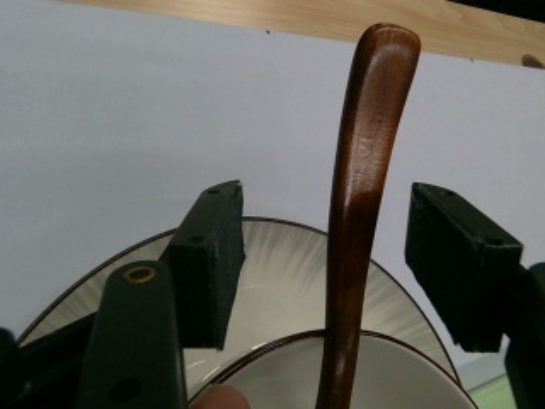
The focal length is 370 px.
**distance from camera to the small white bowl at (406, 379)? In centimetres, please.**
11.2 cm.

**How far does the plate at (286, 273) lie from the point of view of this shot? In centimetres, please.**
16.5 cm.

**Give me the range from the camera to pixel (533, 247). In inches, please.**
10.2 in.

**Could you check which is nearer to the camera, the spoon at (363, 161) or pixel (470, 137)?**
The spoon at (363, 161).

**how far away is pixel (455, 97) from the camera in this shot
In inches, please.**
11.5 in.

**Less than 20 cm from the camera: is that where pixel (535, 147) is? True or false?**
False.

